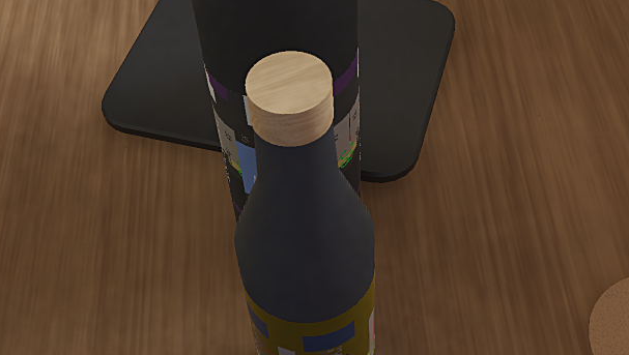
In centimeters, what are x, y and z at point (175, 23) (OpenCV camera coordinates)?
(-10.1, -11.3, 66.2)

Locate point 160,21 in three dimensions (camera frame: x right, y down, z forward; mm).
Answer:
(-113, -115, 664)

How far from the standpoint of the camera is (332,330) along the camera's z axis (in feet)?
1.30

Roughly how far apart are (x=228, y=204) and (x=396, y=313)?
12.9cm

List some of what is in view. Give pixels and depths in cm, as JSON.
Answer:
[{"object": "bottle", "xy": [306, 250], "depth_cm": 35.6}]

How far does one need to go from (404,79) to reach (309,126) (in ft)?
1.03

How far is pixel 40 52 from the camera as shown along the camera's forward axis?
2.182 feet

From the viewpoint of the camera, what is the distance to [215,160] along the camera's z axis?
593 millimetres

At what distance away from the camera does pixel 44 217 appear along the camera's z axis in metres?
0.57

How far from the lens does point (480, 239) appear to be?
1.789ft

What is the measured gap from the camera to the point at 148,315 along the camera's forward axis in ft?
1.72

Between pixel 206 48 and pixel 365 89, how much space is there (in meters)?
0.21

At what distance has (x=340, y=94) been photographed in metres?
0.43

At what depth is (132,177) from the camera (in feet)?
1.93
